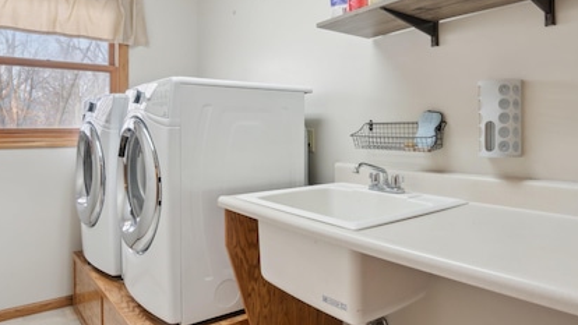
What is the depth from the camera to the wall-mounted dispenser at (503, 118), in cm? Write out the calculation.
Edges: (500, 79), (500, 157)
Actual span across the line of sight: about 26.4 cm
Apparent span = 157 - 79 = 78 px
Focal length: about 410 px
Distance = focal length * actual span / apparent span = 410 * 26.4 / 78 = 138.8 cm
